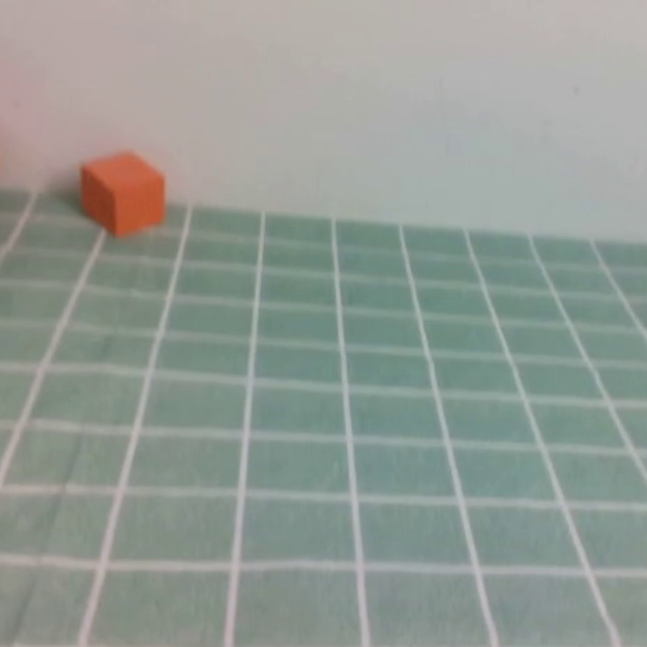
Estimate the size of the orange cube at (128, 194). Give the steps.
Physical span ≈ 4.9 cm
Edges: (82, 194), (164, 194)
Apparent span = 164 - 82 = 82 px
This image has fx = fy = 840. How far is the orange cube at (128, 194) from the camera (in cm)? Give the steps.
Distance from the camera = focal length · physical span / apparent span = 840 · 4.9 / 82 = 50.2 cm
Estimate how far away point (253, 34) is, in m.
0.514
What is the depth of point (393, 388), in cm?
43.7
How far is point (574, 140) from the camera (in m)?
0.584
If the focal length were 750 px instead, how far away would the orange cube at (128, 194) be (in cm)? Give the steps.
Distance from the camera = focal length · physical span / apparent span = 750 · 4.9 / 82 = 44.8 cm
